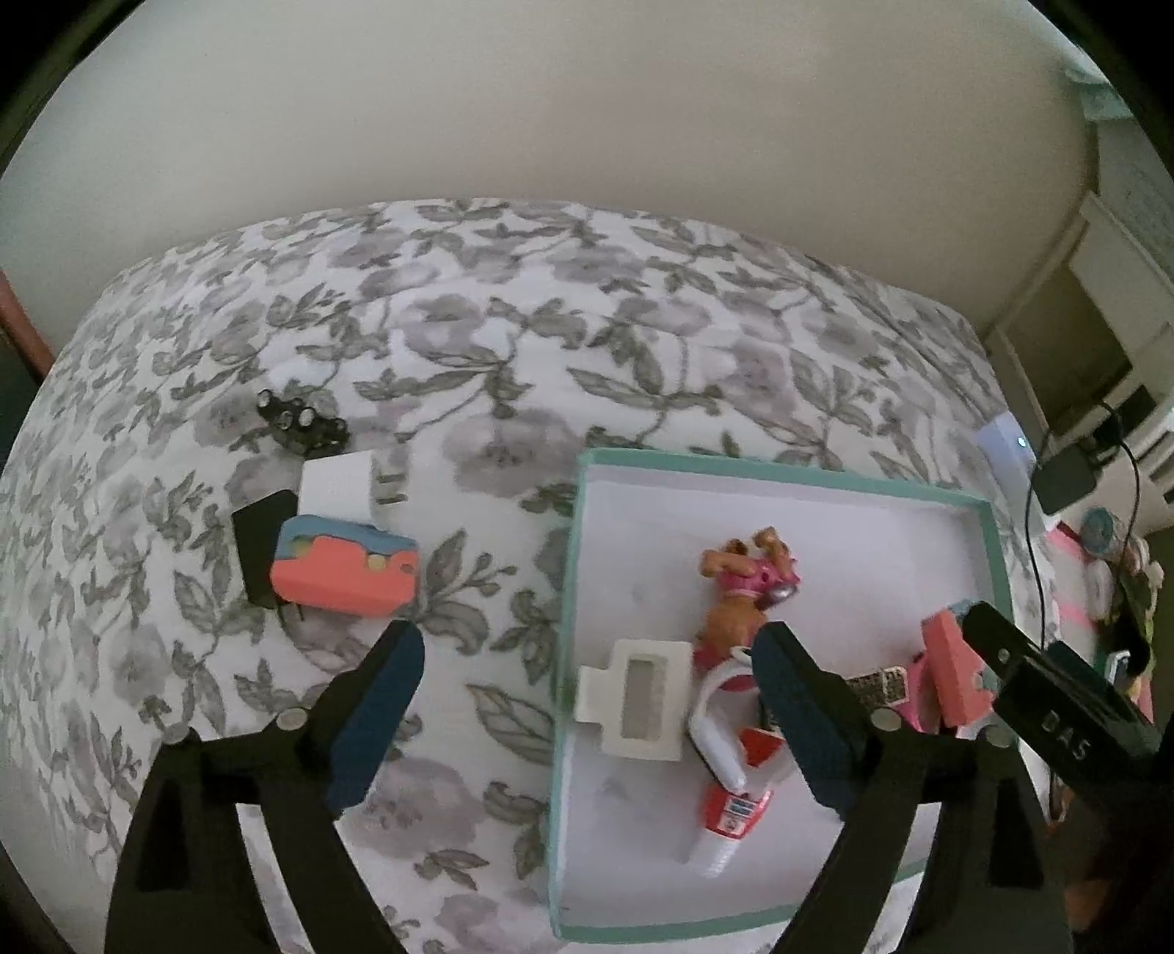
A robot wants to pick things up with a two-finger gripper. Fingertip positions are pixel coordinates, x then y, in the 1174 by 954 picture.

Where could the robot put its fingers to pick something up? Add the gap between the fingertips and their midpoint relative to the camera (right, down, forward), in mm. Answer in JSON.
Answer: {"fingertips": [[291, 479], [329, 632]], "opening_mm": 90, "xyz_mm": [-140, 23, 195]}

